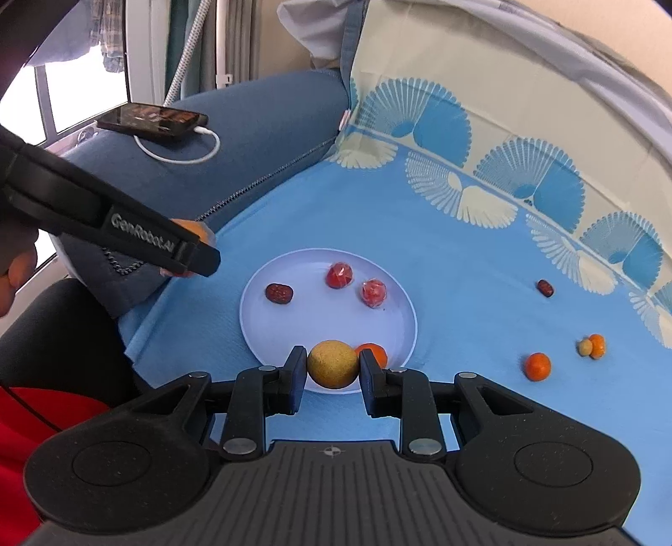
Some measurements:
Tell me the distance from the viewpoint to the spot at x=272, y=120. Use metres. Somewhere near 0.464 metres.
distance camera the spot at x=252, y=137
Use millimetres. Approximately 429 millimetres.
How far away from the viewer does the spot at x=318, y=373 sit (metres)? Close to 0.133 metres.
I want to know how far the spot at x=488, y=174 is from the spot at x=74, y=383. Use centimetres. Around 79.7 centimetres.
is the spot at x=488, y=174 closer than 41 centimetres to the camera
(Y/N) N
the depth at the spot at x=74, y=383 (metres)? Looks like 0.226 metres.
